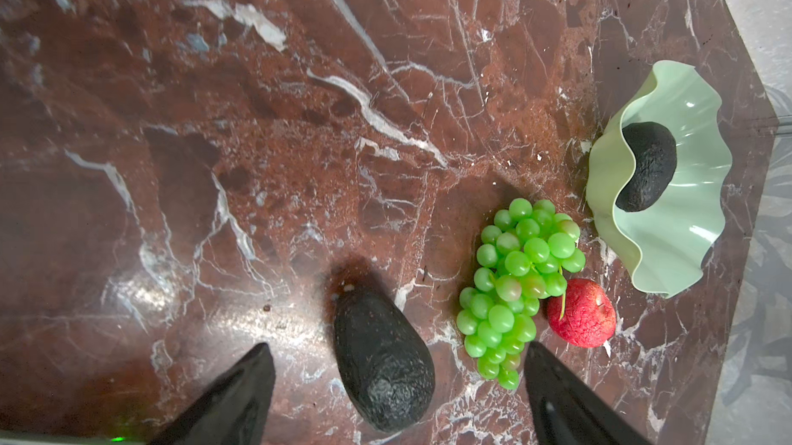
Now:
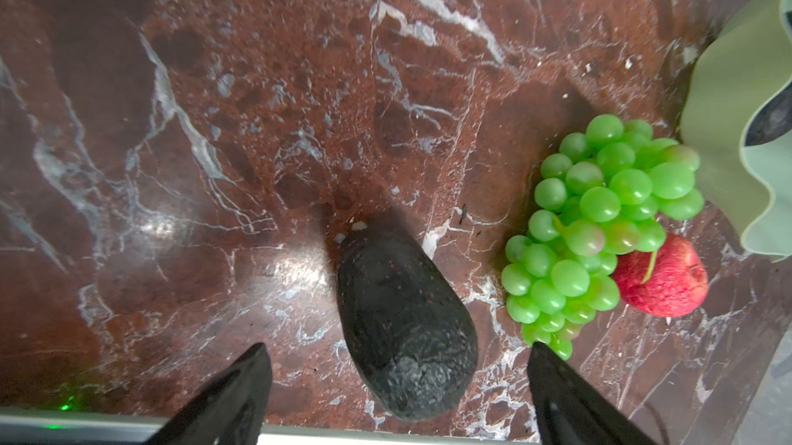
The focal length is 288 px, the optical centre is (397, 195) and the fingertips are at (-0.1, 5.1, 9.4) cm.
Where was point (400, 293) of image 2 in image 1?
[377, 334]
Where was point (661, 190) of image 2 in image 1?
[555, 252]
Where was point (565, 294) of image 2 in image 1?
[499, 331]
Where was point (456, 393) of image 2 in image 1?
[419, 408]
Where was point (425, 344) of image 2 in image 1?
[395, 369]
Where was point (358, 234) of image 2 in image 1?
[348, 293]
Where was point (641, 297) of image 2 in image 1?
[568, 332]
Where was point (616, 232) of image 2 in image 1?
[529, 283]
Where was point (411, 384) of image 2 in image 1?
[386, 399]
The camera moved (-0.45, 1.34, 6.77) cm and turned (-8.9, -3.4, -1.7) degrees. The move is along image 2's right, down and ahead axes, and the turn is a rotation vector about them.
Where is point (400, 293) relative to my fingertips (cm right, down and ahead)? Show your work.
In image 1: (377, 334)
Lens distortion: small, but non-square pixels can throw off triangulation
Estimated depth ≈ 11.7 cm
Right of the camera ≈ 0.1 cm
Down from the camera ≈ 3.7 cm
From the fingertips = (right, down, depth) − fingertips = (0.1, 3.7, 11.7) − (-0.1, 5.1, 9.4) = (0.2, -1.4, 2.3) cm
Would the fingertips close on that exact spot? no
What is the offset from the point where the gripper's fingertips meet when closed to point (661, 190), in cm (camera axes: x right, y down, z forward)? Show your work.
In image 1: (555, 252)
Lens distortion: small
Corrected for the turn = (555, 252) rotated by (8.9, 3.4, 1.7) degrees = (573, 213)
Disparity in x = 573 − 661 = -88 px
Pixels from centre = 573 − 397 = 176 px
Depth = (focal length × move right − pixels from centre × move ahead) / disparity = (288 × (-0.45) − 176 × 6.77) / (-88) = (-129.6 − 1191.52) / (-88) = -1321.12 / (-88) = 15.0 cm
Right of the camera = (x − centre x) × depth / focal length = (661 − 397) × 15.0 / 288 = 13.8 cm
Down from the camera = (y − centre y) × depth / focal length = (190 − 195) × 15.0 / 288 = -0.3 cm
From the fingertips = (right, down, depth) − fingertips = (13.8, -0.3, 15.0) − (-0.1, 5.1, 9.4) = (13.9, -5.4, 5.6) cm
Would the fingertips close on that exact spot? no
